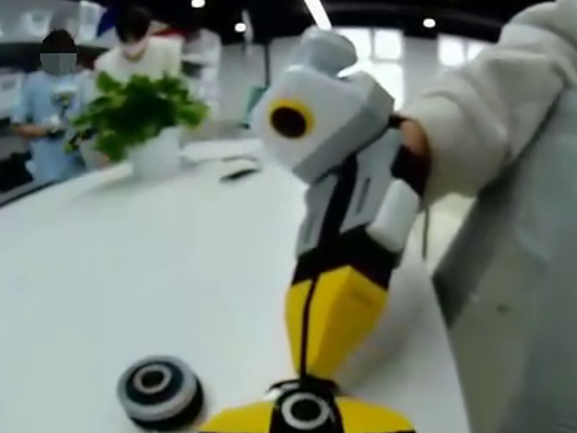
- Pixel (456, 21) — depth? Give it in cm. Reply in plain English.
- The scene depth at pixel (456, 21) is 367.9 cm.
- Camera-wise, pixel (315, 9) or pixel (198, 346), which is closer? Reply in plain English.
- Of the two, pixel (315, 9) and pixel (198, 346), the one nearest the camera is pixel (198, 346).
- Judge whether pixel (198, 420) lies more than 20 cm away from the camera. Return a boolean.
- False
- depth from camera for pixel (160, 373)
Give it in cm. Reply in plain English.
- The distance from the camera to pixel (160, 373) comes out to 13.1 cm.
- Would you say pixel (472, 95) or pixel (121, 237) is farther from the camera? Reply in plain English.
- Of the pair pixel (472, 95) and pixel (121, 237), the one farther out is pixel (121, 237).
- I need the actual distance from pixel (315, 9) to pixel (472, 95), not the on-screen one. Give it in cm. Reply in plain English.
- The real-world distance between pixel (315, 9) and pixel (472, 95) is approximately 449.5 cm.
